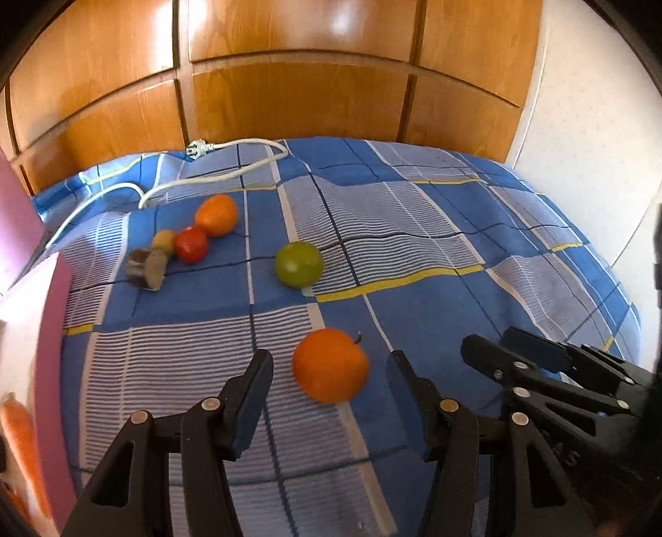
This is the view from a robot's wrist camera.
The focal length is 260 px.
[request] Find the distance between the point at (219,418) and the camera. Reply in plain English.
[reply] Measured from the camera, the point at (219,418) is 68 millimetres away.
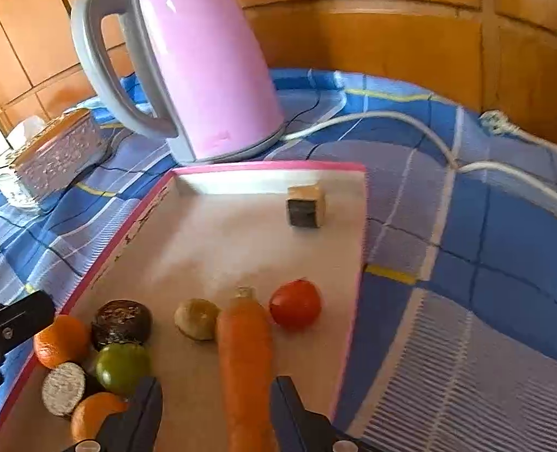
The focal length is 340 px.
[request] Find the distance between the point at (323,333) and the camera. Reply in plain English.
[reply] Measured from the camera, the point at (323,333) is 186 millimetres away.
